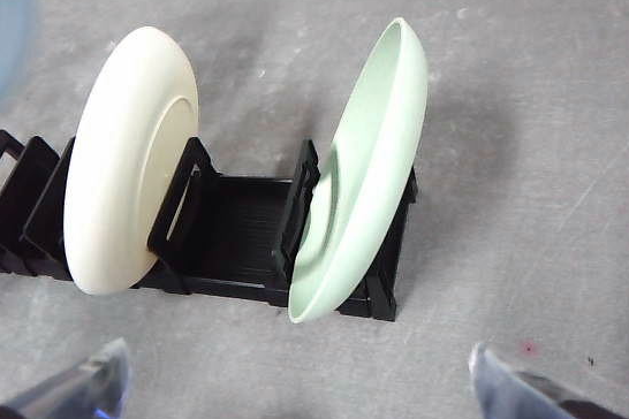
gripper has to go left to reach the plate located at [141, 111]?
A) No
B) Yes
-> B
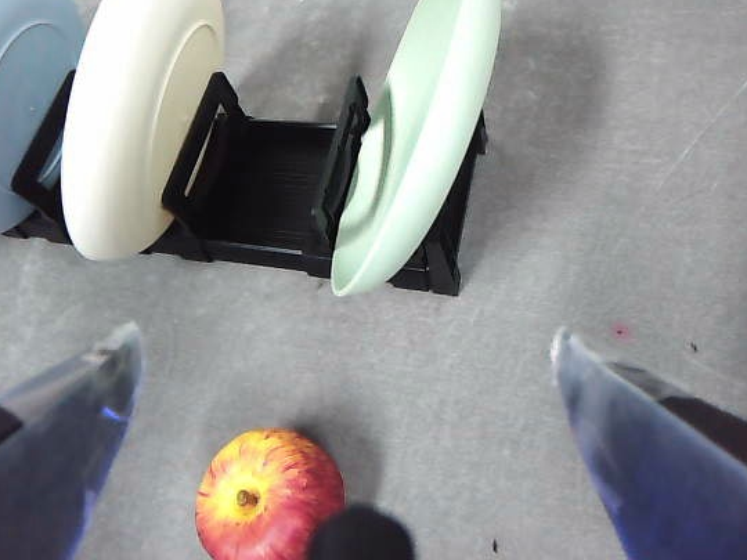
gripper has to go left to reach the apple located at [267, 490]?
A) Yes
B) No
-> A
